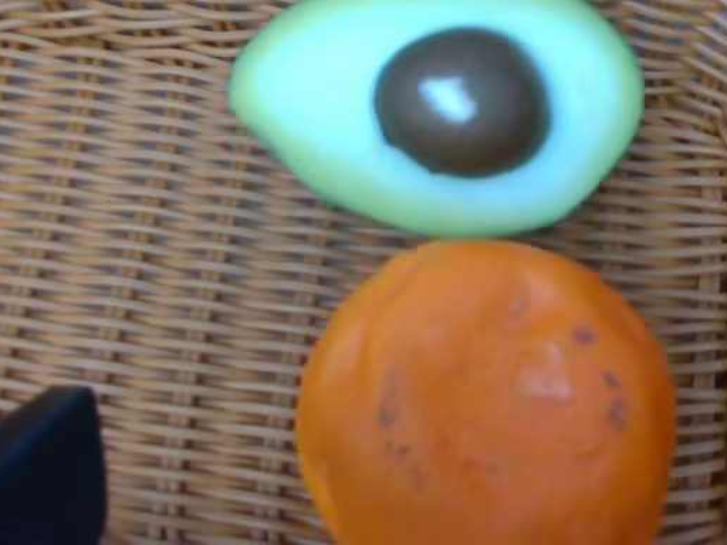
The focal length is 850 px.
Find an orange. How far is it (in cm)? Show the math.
Pixel: (489, 396)
Edge pixels: (300, 392), (673, 392)
Size in the image = 673 - 300 = 373 px
True size ≈ 7.1 cm
Depth = focal length × true size / size in the image = 850 × 7.1 / 373 = 16.2 cm
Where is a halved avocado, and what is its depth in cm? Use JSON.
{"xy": [439, 92], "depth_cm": 17.7}
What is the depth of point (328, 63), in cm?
18.7
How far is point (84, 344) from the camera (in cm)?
21.8
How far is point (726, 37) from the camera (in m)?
0.217
